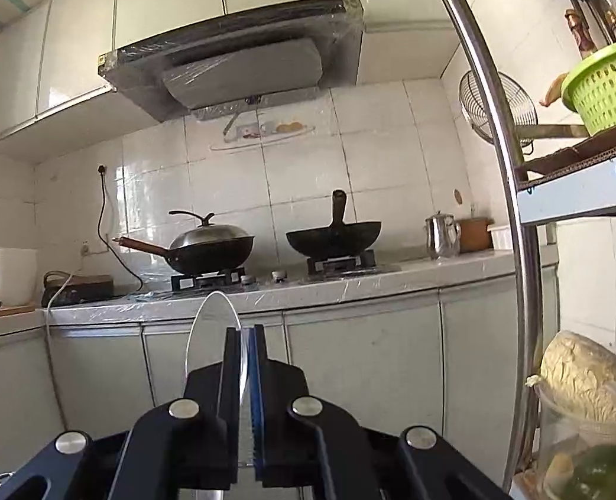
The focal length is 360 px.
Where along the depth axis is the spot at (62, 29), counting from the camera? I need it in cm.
109 cm
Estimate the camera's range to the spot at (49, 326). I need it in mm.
897 mm
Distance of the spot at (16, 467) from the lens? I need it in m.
0.64 m
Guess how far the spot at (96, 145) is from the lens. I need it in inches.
58 in
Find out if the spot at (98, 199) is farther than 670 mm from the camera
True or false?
true
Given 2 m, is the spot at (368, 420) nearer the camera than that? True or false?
true
